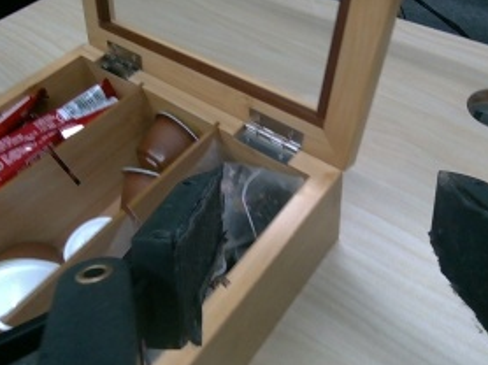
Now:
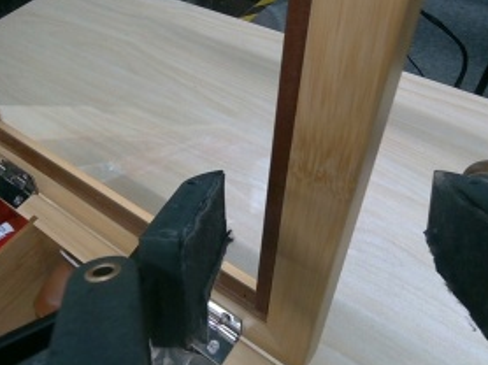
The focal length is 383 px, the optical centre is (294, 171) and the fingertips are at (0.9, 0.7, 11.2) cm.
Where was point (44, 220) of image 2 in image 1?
[150, 86]
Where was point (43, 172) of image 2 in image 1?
[150, 50]
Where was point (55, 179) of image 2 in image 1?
[160, 54]
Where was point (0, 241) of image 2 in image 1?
[109, 106]
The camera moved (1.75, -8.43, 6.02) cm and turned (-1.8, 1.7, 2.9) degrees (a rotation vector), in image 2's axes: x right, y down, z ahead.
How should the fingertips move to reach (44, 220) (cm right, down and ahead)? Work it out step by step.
Match in image 1: (150, 86)
Lens distortion: small
Without the rotation = (150, 86) rotated by (1.8, -1.7, -2.9) degrees = (131, 80)
Parallax in y = 80 - 220 = -140 px
Pixels from centre = 80 - 171 = -91 px
Depth = (focal length * move down - pixels from centre * move ahead) / parallax = (383 * (-8.43) - (-91) * 6.02) / (-140) = (-3228.69 - (-547.82)) / (-140) = -2680.87 / (-140) = 19.1 cm
Right of the camera = (x - centre x) * depth / focal length = (44 - 294) * 19.1 / 383 = -12.5 cm
Down from the camera = (y - centre y) * depth / focal length = (220 - 171) * 19.1 / 383 = 2.4 cm
Offset = (right, down, depth) - fingertips = (-12.5, 2.4, 19.1) - (0.9, 0.7, 11.2) = (-13.4, 1.7, 7.9) cm
Between the fingers? no
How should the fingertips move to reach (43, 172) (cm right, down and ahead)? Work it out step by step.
Match in image 1: (150, 50)
Lens distortion: small
Without the rotation = (150, 50) rotated by (1.8, -1.7, -2.9) degrees = (129, 43)
Parallax in y = 43 - 172 = -129 px
Pixels from centre = 43 - 171 = -128 px
Depth = (focal length * move down - pixels from centre * move ahead) / parallax = (383 * (-8.43) - (-128) * 6.02) / (-129) = (-3228.69 - (-770.56)) / (-129) = -2458.13 / (-129) = 19.1 cm
Right of the camera ~ -12.7 cm
Down from the camera ~ 0.1 cm
Offset = (right, down, depth) - fingertips = (-12.7, 0.1, 19.1) - (0.9, 0.7, 11.2) = (-13.6, -0.6, 7.9) cm
Between the fingers? no
